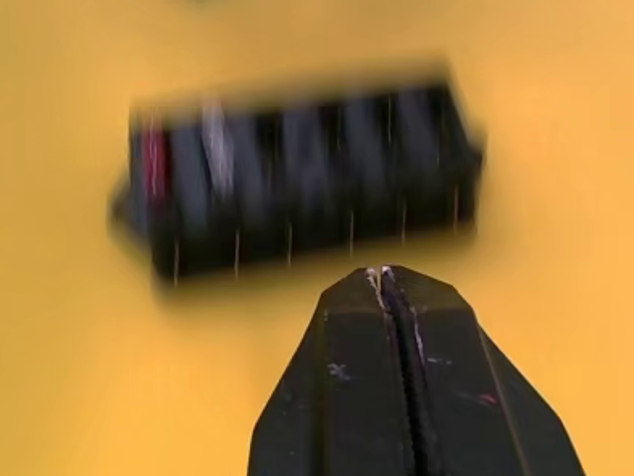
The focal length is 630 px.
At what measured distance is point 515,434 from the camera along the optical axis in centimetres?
6.2

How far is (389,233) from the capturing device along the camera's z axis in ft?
0.569

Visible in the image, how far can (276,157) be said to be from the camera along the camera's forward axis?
166 millimetres

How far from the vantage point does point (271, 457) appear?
0.062 metres

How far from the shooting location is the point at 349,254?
17.7 cm

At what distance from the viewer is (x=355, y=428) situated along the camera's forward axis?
0.061 meters

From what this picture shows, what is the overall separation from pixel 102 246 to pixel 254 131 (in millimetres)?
56

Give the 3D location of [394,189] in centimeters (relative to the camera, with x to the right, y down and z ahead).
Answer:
(2.1, -1.3, 16.4)

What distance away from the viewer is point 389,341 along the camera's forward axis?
0.239 ft

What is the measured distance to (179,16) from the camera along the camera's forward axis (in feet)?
0.723

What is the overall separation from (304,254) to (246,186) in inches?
0.99

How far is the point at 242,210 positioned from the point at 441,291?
0.279ft

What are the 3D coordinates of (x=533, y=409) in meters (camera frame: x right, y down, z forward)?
(0.023, 0.018, 0.065)

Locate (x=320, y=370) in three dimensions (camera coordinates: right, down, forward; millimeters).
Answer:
(0, 15, 69)

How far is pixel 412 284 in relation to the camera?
86 mm

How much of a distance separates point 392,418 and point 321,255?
11.4 centimetres

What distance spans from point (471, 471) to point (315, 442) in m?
0.015
